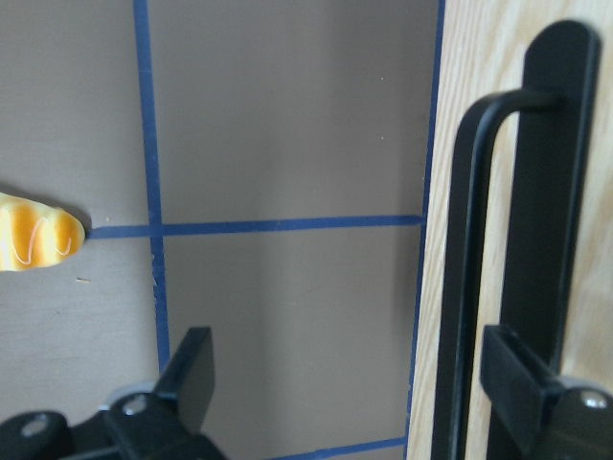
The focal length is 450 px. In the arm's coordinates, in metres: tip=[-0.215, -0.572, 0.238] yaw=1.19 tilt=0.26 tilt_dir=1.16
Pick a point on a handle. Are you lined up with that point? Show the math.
Handle: pixel (467, 287)
Going straight down, the gripper lands at: (264, 219)
Gap right in the picture ≈ 0.036 m
Gap up in the picture ≈ 0.021 m, ignoring height (the point only appears below the landing spot because of the viewpoint)
Picture right, in the arm's axes = (cos(yaw), sin(yaw)) = (cos(1.19), sin(1.19)) = (0.372, 0.928)
Picture up, in the arm's axes = (-sin(yaw), cos(yaw)) = (-0.928, 0.372)
Move = gap right * picture right + gap up * picture up = 0.036 * (0.372, 0.928) + 0.021 * (-0.928, 0.372) = (-0.006, 0.041) m
Target = tip + move = (-0.215, -0.572) + (-0.006, 0.041) = (-0.221, -0.531) m
Length of the move = sqrt((-0.006)^2 + 0.041^2) = 0.041 m
Lined up (within 0.02 m)? 0.041 >= 0.02, so no
